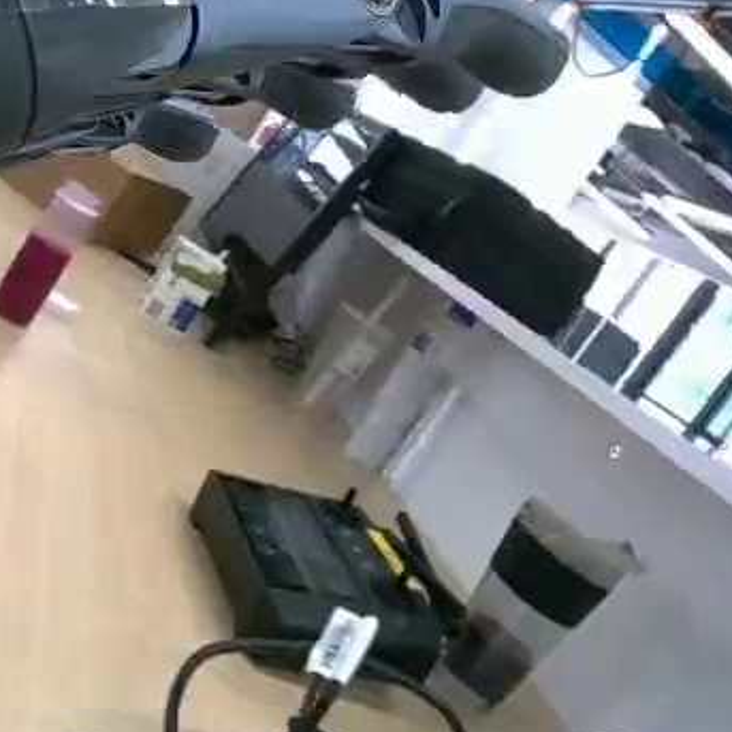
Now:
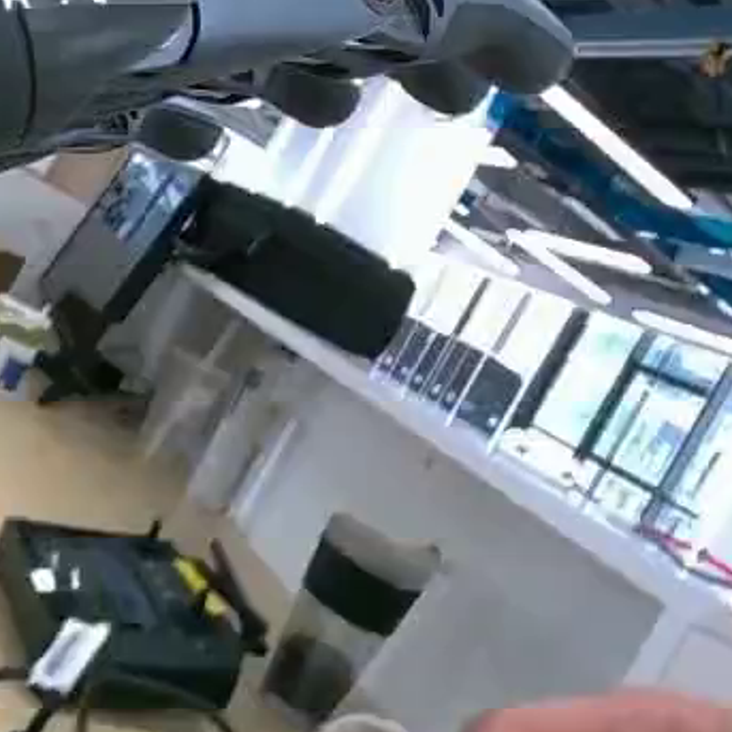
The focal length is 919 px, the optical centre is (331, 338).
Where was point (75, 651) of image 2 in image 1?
[350, 644]
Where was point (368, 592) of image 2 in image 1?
[561, 584]
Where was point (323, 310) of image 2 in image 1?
[506, 281]
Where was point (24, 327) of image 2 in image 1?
[201, 270]
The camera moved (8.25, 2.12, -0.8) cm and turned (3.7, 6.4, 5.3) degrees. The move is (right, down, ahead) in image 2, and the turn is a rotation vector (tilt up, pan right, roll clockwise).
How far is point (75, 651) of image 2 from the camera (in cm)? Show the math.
In image 1: (350, 644)
Lens distortion: small
With the camera's turn undone = (350, 644) rotated by (-3.7, -6.4, -5.3) degrees = (278, 714)
Shift in x = 278 − 75 = 203 px
Pixels from centre = 278 − 331 = -53 px
Depth = (focal length × move right − pixels from centre × move ahead) ÷ shift = (919 × 8.25 − (-53) × (-0.8)) ÷ 203 = (7581.75 − 42.4) ÷ 203 = 7539.35 ÷ 203 = 37.1 cm
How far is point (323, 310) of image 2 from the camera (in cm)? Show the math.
In image 1: (506, 281)
Lens distortion: small
With the camera's turn undone = (506, 281) rotated by (-3.7, -6.4, -5.3) degrees = (398, 330)
Shift in x = 398 − 323 = 75 px
Pixels from centre = 398 − 331 = 67 px
Depth = (focal length × move right − pixels from centre × move ahead) ÷ shift = (919 × 8.25 − 67 × (-0.8)) ÷ 75 = (7581.75 − (-53.6)) ÷ 75 = 7635.35 ÷ 75 = 101.8 cm
